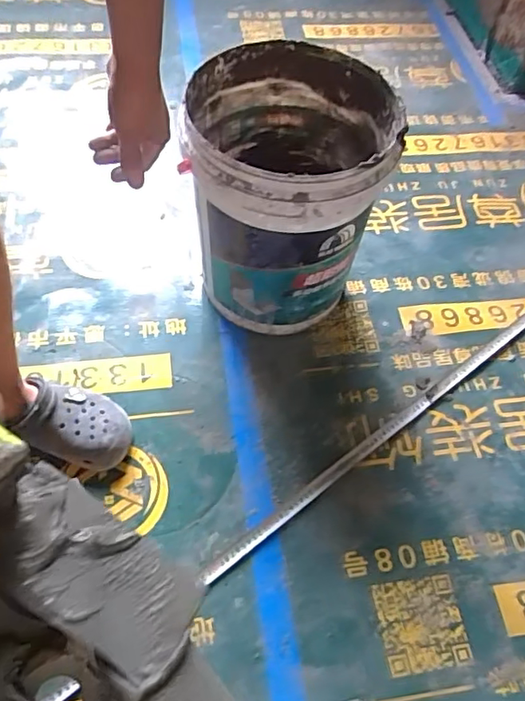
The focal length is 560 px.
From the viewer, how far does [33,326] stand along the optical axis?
982mm

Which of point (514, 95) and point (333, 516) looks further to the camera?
point (514, 95)

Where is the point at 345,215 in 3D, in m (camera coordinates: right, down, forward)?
(0.110, -0.179, 0.740)

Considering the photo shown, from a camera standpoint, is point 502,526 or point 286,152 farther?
point 286,152

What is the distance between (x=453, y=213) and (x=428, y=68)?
0.515 meters

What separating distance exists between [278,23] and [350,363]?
1066mm

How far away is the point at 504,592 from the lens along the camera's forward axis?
30.86 inches

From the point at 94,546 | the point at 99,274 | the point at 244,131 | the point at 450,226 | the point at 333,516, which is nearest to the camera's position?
the point at 94,546

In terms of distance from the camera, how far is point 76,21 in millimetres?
1490

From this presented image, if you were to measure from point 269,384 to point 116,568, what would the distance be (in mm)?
546

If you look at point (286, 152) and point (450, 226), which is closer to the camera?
point (286, 152)

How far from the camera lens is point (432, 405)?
3.099ft

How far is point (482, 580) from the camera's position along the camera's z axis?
0.787m

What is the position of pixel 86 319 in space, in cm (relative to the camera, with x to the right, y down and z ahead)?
(-31.4, -5.5, 99.5)

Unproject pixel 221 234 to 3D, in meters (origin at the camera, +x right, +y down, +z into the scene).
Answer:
(-0.063, -0.177, 0.850)

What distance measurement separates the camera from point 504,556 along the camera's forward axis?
2.690 feet

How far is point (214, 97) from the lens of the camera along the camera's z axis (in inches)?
33.30

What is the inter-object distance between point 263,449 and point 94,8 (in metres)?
1.349

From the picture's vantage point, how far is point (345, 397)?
3.083 ft

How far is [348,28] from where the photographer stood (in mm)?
1529

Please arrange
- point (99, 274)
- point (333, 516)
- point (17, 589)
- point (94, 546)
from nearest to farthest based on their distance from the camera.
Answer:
point (17, 589) < point (94, 546) < point (333, 516) < point (99, 274)

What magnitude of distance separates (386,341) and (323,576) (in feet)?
1.393

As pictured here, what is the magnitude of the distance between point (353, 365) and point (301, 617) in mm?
413
